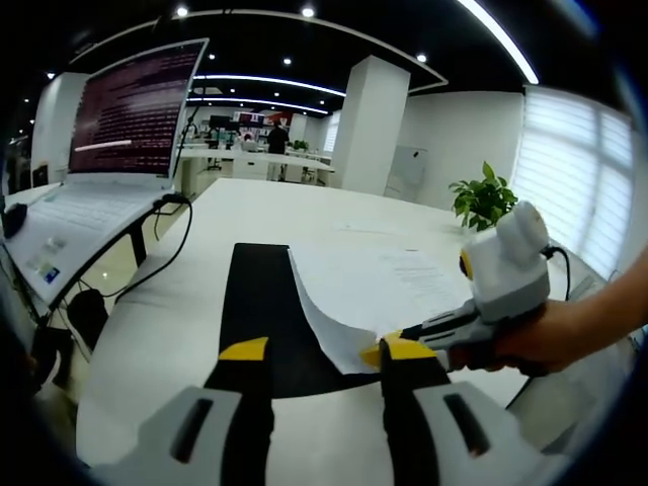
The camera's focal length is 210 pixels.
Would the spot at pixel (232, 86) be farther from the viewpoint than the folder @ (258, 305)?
Yes.
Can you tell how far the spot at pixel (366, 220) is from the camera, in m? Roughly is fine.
Along the camera's viewing axis, the spot at pixel (366, 220) is 0.74 m out.
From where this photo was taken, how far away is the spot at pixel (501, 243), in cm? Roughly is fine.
The spot at pixel (501, 243) sits 11 cm from the camera.
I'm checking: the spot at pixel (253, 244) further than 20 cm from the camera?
Yes.
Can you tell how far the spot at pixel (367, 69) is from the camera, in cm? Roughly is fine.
The estimated depth of the spot at pixel (367, 69) from the camera is 221 cm.
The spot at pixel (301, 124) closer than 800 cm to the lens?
Yes.
